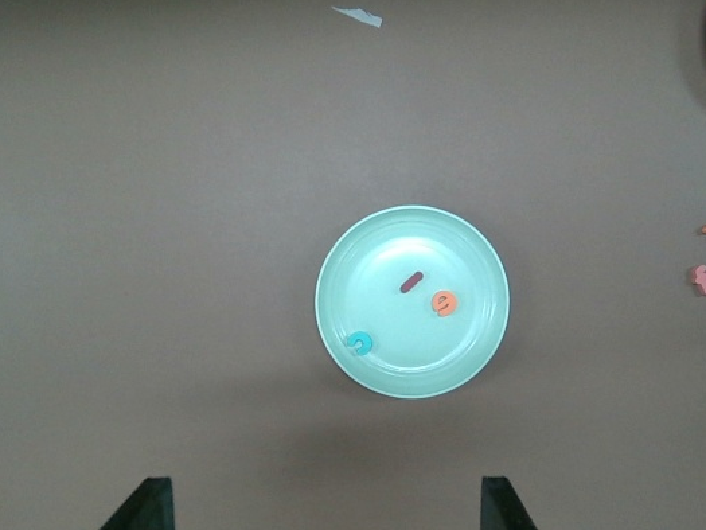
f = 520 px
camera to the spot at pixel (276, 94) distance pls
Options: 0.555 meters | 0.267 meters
0.555 meters
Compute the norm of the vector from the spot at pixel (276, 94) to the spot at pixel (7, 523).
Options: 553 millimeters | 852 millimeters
553 millimeters
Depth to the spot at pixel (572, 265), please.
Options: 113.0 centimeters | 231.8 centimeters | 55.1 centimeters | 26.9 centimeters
55.1 centimeters
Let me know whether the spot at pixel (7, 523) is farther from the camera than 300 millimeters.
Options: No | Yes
Yes
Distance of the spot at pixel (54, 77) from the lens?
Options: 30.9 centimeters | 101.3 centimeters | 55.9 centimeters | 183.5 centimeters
55.9 centimeters
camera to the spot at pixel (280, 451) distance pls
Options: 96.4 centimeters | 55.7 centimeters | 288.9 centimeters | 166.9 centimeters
55.7 centimeters
